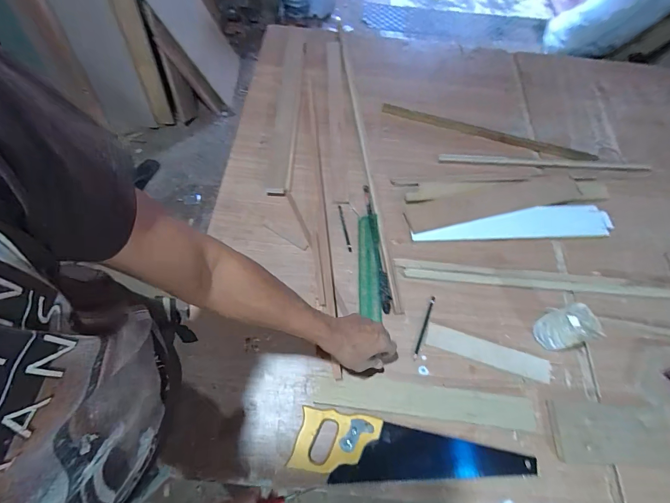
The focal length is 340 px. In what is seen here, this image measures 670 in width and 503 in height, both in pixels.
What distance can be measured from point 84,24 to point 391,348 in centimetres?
180.4

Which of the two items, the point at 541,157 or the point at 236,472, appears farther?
the point at 541,157

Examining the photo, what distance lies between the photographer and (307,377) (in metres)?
0.616

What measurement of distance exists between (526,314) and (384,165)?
18.04 inches

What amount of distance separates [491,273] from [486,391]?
237mm

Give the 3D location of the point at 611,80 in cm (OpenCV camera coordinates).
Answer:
(82.0, -50.6, 100.4)

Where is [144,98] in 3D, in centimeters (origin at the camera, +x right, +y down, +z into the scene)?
(-93.6, -74.7, 165.5)

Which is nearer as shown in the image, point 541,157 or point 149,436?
point 149,436

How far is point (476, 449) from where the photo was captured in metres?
0.575

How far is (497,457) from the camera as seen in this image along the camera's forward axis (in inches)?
22.54

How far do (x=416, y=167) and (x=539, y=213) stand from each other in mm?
301

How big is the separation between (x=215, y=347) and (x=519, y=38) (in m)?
2.765

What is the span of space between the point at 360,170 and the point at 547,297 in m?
0.496

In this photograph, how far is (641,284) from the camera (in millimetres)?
714

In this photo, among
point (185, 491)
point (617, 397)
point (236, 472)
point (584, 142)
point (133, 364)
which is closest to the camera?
point (133, 364)

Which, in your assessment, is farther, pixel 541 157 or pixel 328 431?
pixel 541 157

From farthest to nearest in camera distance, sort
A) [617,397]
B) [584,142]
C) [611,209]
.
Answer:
[584,142]
[611,209]
[617,397]

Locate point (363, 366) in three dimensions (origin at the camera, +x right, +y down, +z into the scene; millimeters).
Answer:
(44, 182, 533)

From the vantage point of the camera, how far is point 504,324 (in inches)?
26.92

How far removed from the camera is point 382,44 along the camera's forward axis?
101.7 centimetres

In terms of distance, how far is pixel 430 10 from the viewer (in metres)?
2.364

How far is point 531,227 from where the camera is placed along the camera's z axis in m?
0.759

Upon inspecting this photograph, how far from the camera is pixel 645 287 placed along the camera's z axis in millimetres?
712
